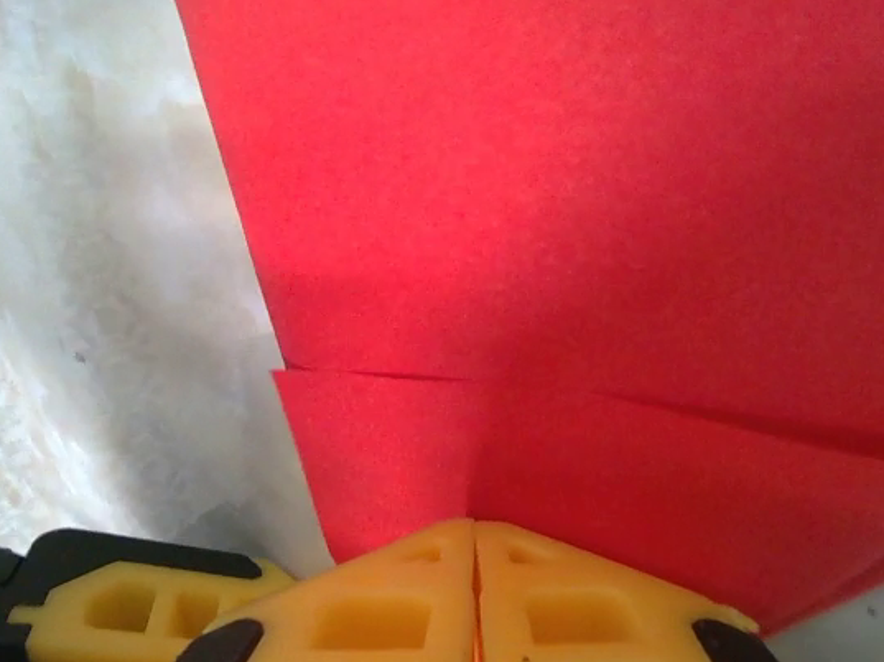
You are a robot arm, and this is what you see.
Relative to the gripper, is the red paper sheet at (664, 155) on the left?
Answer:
no
